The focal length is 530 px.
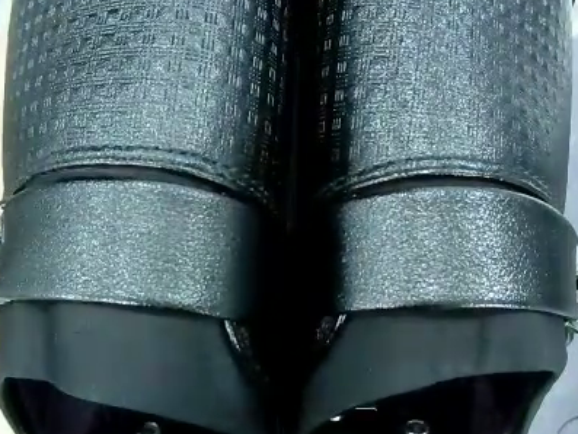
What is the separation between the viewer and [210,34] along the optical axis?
10.0 cm

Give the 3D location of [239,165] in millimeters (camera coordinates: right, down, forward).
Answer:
(-10, -10, 103)

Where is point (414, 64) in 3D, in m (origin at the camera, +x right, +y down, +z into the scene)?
(0.025, -0.030, 0.100)

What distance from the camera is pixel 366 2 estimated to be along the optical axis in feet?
0.343

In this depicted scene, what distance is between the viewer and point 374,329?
9.5 centimetres

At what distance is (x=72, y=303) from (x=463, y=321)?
2.81 inches

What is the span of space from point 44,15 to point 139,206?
1.96 inches

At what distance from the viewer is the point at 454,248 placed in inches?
3.63

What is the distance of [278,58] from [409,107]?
0.031 metres

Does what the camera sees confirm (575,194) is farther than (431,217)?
Yes

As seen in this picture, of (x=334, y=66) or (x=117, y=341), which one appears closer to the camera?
(x=117, y=341)

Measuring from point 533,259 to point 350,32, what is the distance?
0.195ft

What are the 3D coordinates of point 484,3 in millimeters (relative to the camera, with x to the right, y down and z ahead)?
(41, -44, 99)

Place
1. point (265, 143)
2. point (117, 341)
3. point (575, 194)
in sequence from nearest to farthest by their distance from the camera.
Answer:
point (117, 341), point (265, 143), point (575, 194)

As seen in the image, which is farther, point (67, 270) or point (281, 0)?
point (281, 0)

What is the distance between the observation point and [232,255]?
0.098m

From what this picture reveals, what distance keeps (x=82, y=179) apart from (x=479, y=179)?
76mm

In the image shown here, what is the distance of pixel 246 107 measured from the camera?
105 millimetres

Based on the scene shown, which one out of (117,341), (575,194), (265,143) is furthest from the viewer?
(575,194)

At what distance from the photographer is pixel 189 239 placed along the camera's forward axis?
94 mm

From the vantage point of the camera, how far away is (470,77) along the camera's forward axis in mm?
99

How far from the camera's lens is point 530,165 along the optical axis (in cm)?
10.1

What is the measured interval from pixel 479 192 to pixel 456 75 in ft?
0.079
